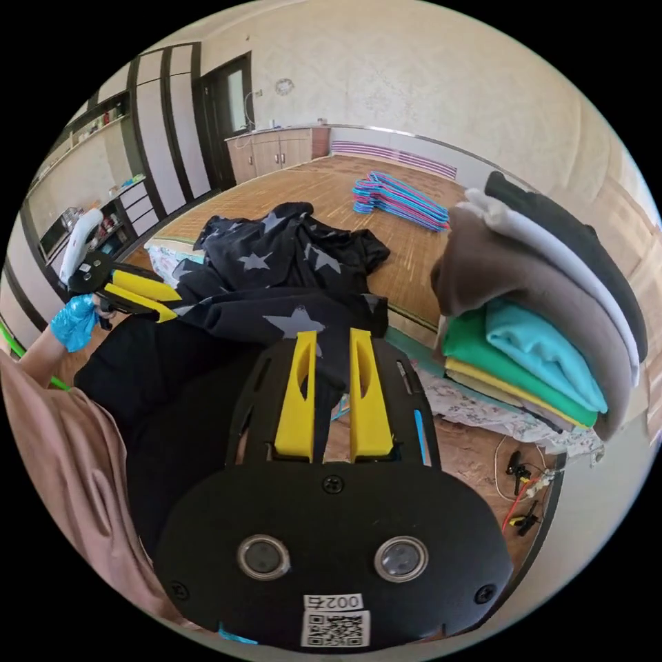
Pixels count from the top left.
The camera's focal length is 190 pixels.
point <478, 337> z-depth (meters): 0.271
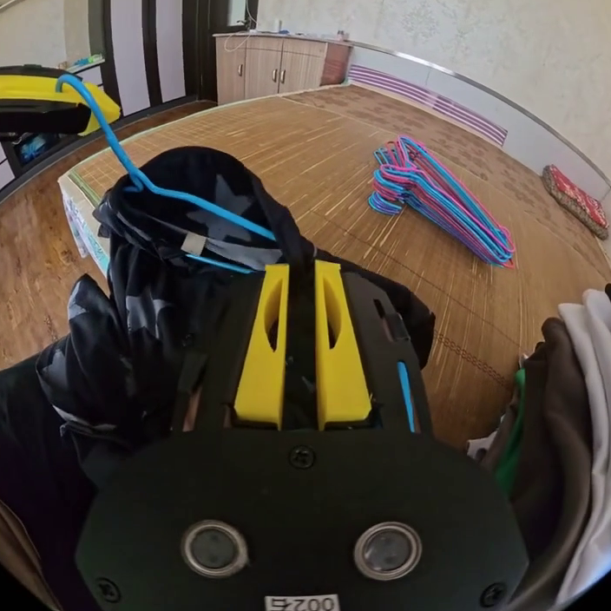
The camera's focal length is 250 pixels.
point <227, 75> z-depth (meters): 2.324
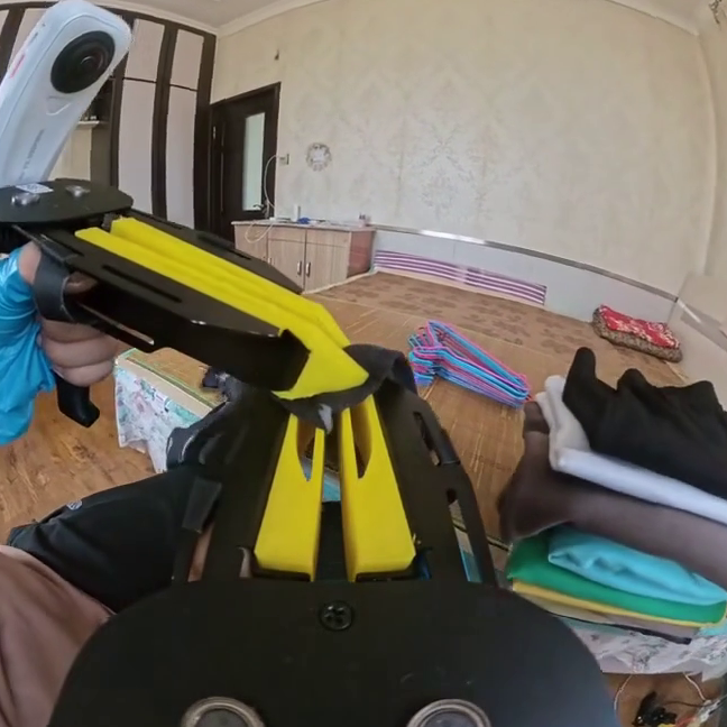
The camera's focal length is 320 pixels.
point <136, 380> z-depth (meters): 1.152
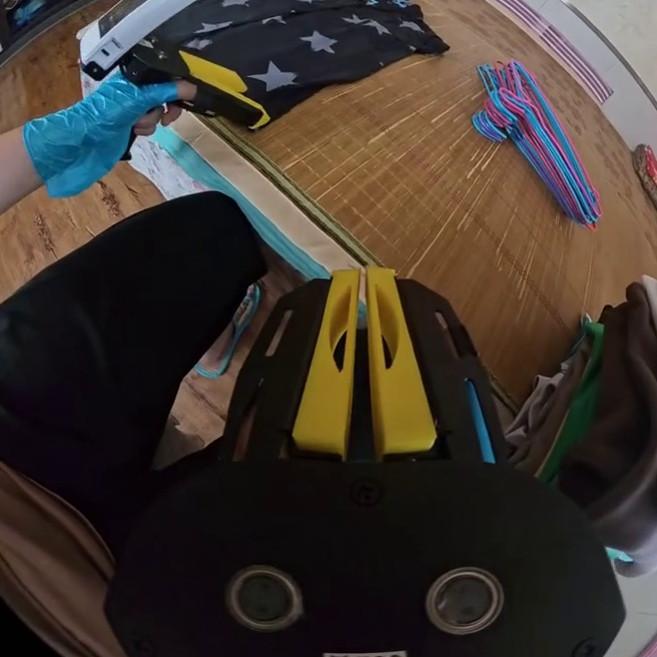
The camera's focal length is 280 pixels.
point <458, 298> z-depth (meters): 0.516
